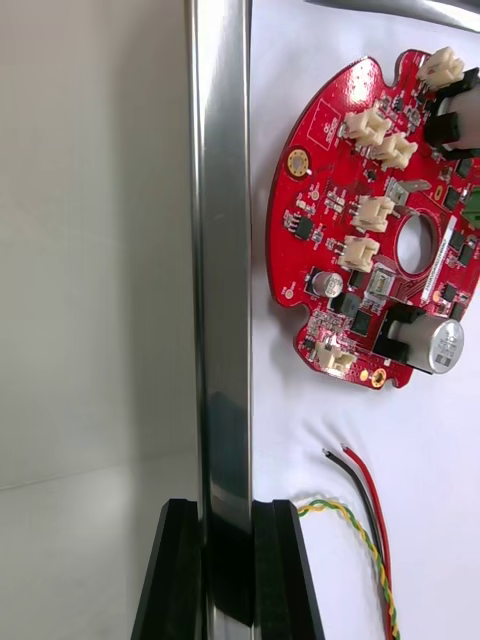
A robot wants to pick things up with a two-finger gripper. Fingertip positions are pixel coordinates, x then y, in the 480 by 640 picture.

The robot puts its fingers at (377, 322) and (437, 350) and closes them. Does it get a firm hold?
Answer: Yes

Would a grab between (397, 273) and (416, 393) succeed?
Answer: Yes

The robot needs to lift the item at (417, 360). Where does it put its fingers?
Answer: [[384, 385], [432, 290]]

